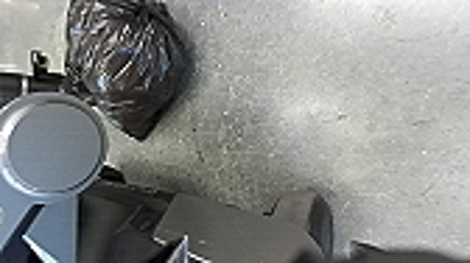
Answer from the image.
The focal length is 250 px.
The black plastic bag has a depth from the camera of eighteen inches.
